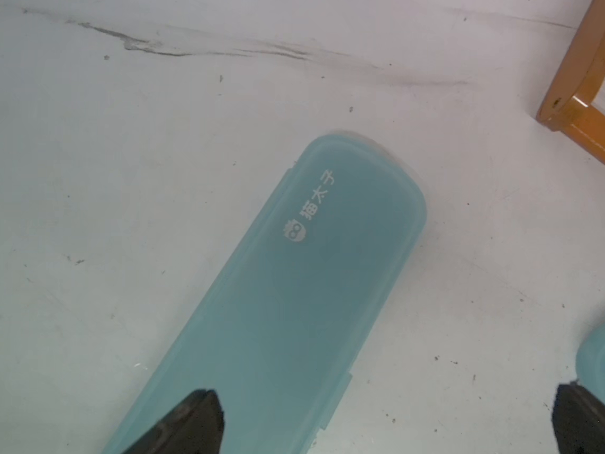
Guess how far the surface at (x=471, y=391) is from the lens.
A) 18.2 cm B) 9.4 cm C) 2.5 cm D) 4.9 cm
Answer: A
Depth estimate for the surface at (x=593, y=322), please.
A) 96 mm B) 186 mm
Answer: B
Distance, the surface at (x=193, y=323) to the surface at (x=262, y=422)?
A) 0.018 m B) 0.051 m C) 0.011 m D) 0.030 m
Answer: B
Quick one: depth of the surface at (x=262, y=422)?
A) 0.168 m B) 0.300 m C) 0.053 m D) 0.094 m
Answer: A
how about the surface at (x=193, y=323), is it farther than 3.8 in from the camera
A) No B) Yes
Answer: B
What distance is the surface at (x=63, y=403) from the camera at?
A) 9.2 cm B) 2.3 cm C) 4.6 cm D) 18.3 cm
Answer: D
